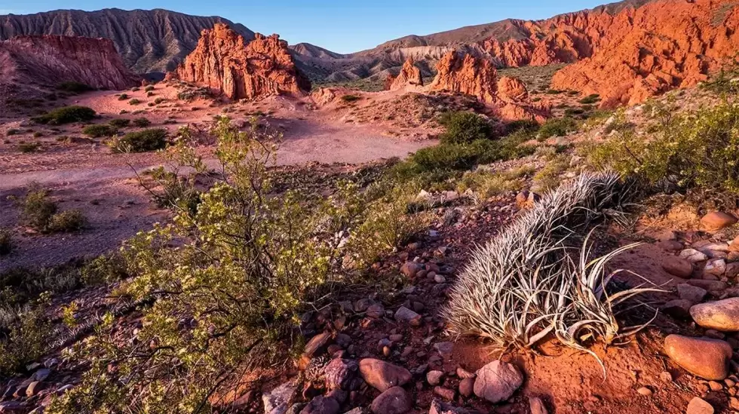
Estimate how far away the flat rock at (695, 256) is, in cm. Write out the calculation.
Endpoints: (681, 250), (705, 260)
Real size: about 23.1 cm
Size in the image = sqrt((705 - 681)^2 + (260 - 250)^2) = 26 px
Focal length: about 360 px
Depth = focal length * real size / size in the image = 360 * 23.1 / 26 = 319.8 cm
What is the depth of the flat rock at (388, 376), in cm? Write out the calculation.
Endpoints: (358, 363), (409, 381)
Real size: about 34.0 cm
Size in the image = sqrt((409 - 358)^2 + (381 - 363)^2) = 54 px
Depth = focal length * real size / size in the image = 360 * 34.0 / 54 = 226.7 cm
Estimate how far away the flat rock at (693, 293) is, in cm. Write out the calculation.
Endpoints: (676, 287), (704, 298)
Real size: about 21.4 cm
Size in the image = sqrt((704 - 676)^2 + (298 - 287)^2) = 30 px
Depth = focal length * real size / size in the image = 360 * 21.4 / 30 = 256.8 cm
